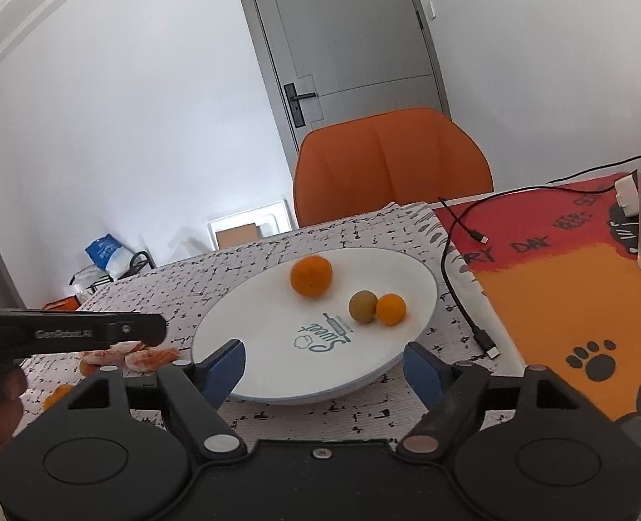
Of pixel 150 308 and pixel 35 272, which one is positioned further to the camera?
pixel 35 272

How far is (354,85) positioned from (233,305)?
1.453 m

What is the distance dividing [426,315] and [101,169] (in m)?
2.081

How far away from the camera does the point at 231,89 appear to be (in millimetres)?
1482

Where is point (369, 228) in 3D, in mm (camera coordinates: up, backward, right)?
(44, -452, 65)

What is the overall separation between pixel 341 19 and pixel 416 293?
1.572m

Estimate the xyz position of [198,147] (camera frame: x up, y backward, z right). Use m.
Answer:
(0.586, -1.609, -0.630)

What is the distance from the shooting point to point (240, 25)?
133.8 cm

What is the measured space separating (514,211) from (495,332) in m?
0.273

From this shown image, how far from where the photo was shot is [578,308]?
21.2cm

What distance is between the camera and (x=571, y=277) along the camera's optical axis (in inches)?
9.87

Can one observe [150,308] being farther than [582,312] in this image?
Yes

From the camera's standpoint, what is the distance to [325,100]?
148.7 centimetres

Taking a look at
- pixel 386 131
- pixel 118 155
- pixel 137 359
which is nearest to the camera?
pixel 137 359

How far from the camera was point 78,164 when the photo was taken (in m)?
1.648

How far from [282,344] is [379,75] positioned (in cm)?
151.7

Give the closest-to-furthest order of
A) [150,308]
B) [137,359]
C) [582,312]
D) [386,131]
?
[582,312]
[137,359]
[150,308]
[386,131]

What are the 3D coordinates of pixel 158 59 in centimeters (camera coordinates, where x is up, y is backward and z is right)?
(106.3, -141.2, -85.7)

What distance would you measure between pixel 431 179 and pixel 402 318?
23.02 inches

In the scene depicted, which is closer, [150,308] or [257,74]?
[150,308]

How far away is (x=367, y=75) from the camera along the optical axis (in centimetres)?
142.2

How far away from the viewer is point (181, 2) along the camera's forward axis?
4.177 ft

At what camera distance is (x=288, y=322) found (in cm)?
29.8
